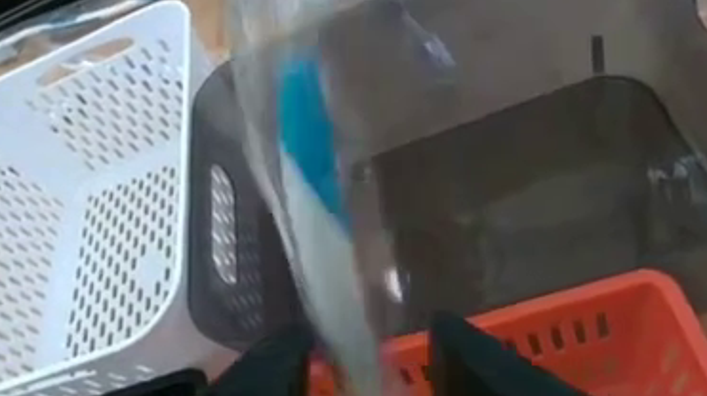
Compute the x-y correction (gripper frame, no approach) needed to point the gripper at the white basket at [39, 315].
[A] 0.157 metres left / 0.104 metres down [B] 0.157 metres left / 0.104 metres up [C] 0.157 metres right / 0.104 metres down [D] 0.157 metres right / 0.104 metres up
[A]
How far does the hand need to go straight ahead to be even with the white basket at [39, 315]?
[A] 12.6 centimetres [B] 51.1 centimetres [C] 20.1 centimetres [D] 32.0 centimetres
[C]
